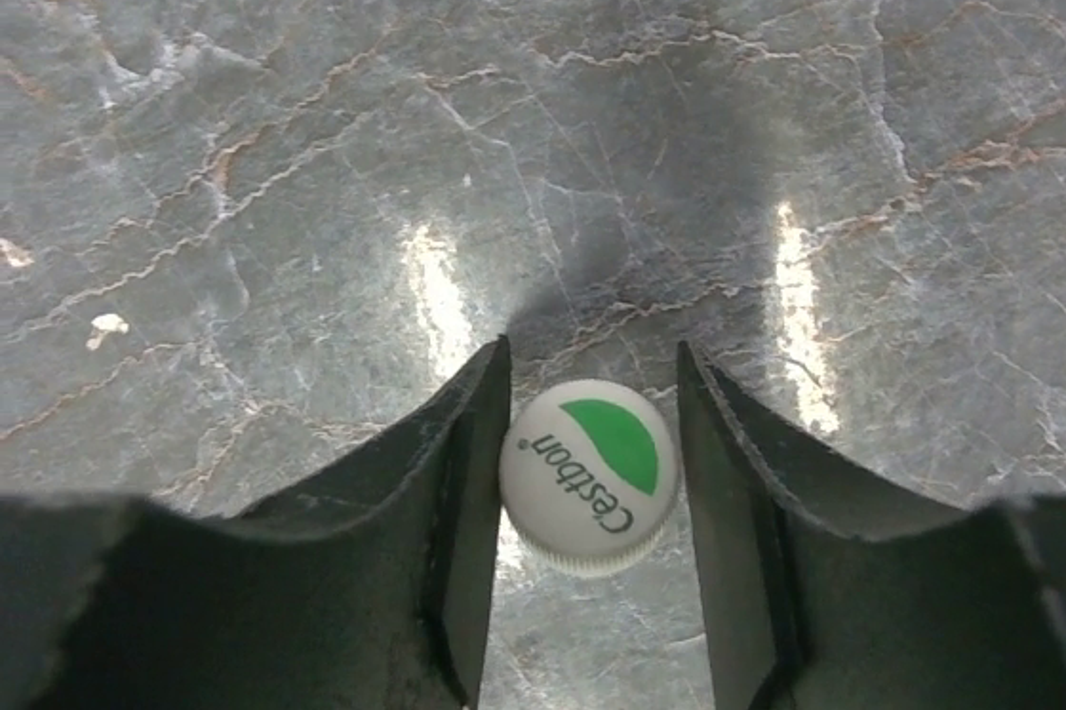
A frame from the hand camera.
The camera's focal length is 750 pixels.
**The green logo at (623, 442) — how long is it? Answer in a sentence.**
I'd guess 1.8 centimetres.

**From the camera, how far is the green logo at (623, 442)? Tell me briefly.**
Somewhere near 12.7 centimetres.

